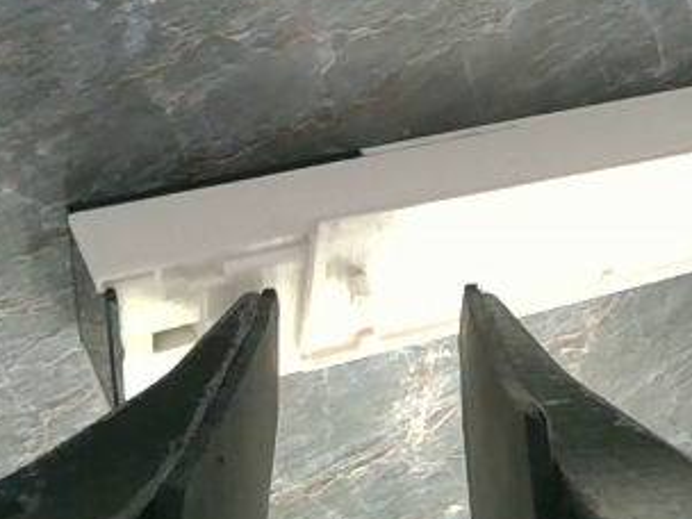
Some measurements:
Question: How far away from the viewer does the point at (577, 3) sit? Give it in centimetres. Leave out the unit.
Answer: 17.7

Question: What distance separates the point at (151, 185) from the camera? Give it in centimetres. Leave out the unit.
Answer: 16.0

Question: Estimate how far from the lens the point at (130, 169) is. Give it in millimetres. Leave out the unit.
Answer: 157

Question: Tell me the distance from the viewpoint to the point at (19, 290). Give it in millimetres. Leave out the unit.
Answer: 162

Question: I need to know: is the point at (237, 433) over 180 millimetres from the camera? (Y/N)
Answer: N

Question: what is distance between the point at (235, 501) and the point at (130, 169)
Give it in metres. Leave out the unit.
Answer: 0.063

